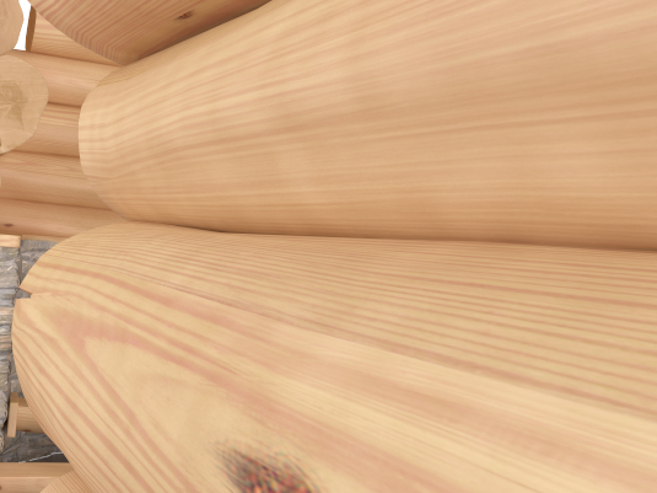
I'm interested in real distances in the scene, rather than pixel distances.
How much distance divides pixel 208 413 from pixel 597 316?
40 cm

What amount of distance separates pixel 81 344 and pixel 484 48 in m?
0.83

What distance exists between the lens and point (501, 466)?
1.75 feet

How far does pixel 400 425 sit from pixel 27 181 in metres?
7.06

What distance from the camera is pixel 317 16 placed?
42.2 inches

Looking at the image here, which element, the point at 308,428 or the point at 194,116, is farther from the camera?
the point at 194,116

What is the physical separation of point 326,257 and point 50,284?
2.82 feet

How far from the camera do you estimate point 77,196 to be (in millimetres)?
7509

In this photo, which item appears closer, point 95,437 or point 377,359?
point 377,359

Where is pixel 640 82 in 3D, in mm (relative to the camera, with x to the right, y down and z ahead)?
(173, -91, 631)

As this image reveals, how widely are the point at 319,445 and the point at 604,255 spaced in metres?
0.21

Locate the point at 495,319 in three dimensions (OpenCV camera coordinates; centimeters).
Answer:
(10, 4, 64)

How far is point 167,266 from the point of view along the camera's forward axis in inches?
49.5

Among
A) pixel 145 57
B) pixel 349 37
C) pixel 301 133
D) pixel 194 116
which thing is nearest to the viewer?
pixel 349 37

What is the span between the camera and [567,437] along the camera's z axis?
1.68 ft

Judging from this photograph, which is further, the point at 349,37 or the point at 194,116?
the point at 194,116

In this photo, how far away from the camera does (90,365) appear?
1323 millimetres

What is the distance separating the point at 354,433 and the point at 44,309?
1.13 metres

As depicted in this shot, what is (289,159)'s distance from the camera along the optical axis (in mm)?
1157

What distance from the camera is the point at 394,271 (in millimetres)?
831

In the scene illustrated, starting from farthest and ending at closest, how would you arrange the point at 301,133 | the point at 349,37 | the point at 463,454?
the point at 301,133, the point at 349,37, the point at 463,454

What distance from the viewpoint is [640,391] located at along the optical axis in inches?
19.7

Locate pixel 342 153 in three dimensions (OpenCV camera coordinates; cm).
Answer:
(1, -9, 104)
